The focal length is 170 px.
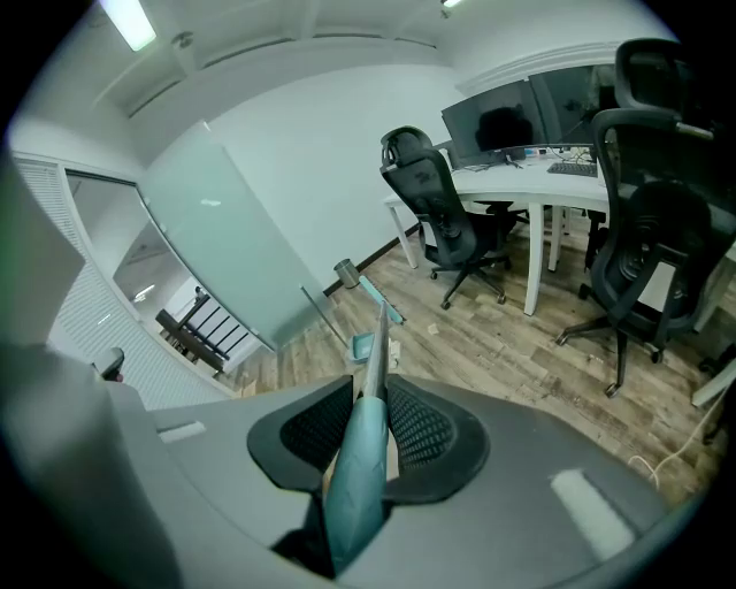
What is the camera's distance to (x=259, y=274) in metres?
1.503

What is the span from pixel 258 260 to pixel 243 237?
259mm

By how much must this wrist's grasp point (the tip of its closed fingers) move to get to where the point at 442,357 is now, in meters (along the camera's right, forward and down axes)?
(0.408, 0.817, 0.333)

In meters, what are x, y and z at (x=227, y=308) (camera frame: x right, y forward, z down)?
(-1.465, 1.432, 0.186)

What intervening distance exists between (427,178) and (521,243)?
1.248 m

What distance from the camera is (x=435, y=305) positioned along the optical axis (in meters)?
1.239

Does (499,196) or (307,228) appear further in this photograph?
(307,228)

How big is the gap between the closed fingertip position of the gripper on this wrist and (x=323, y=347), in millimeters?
1484

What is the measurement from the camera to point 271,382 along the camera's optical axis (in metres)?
1.384

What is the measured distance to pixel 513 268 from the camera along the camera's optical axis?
1.108 m

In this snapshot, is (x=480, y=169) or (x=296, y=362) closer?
(x=480, y=169)

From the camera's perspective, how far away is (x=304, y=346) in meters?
1.585

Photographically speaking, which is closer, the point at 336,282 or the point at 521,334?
the point at 521,334

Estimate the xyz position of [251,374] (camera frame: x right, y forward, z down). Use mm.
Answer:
(-1385, 1618, 959)

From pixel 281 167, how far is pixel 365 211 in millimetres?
1063

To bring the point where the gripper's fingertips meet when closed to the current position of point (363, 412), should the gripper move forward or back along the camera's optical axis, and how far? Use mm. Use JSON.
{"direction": "back", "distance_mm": 18}

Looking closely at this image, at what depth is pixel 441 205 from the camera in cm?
79.5

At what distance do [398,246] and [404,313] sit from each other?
1.230m

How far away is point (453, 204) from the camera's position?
686 mm

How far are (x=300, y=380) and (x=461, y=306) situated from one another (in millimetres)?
1369

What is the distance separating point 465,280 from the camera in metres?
1.283

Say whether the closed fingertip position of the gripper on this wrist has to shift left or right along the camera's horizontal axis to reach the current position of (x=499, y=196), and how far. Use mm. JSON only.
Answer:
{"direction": "right", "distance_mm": 543}

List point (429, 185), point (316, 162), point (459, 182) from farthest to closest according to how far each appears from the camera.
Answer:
point (316, 162) > point (459, 182) > point (429, 185)

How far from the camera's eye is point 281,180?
4.869 feet

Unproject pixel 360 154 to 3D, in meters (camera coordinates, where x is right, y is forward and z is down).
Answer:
(-0.145, 1.730, -1.603)

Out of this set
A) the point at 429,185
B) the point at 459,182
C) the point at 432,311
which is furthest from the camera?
the point at 432,311

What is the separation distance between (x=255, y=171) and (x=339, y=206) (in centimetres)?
97.5
